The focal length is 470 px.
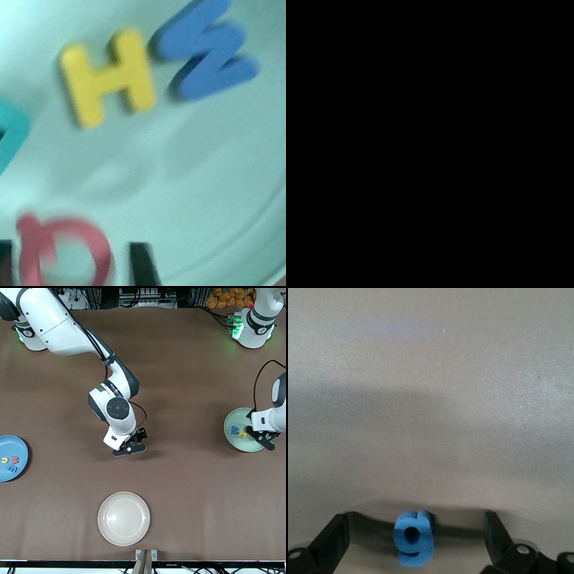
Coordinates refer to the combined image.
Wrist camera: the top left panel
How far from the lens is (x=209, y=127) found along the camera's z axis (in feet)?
0.657

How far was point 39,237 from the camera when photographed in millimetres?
146

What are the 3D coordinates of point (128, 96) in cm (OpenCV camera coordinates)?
(-0.6, -1.8, 18.1)

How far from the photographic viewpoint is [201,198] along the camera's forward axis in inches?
8.45

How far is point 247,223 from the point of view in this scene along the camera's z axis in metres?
0.221

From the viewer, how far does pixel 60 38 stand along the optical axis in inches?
6.73

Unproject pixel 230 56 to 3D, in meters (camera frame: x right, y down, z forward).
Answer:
(0.033, -0.034, 0.183)

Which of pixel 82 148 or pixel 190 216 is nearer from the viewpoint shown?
pixel 82 148

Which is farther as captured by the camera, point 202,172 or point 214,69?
point 202,172

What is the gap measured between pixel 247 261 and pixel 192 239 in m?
0.026

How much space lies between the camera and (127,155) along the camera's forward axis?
0.651 feet

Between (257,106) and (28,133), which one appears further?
(257,106)

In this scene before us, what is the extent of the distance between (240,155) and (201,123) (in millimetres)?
24

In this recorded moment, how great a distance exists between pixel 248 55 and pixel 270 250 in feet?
0.288

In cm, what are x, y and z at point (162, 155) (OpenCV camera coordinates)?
(0.8, 0.5, 20.2)

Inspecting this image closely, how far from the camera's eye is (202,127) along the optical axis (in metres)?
0.200

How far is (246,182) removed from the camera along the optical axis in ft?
0.702

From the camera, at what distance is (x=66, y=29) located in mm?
170

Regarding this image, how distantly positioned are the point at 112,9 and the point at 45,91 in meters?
0.040

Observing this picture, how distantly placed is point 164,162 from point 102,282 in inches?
2.72

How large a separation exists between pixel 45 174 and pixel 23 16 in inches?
2.58
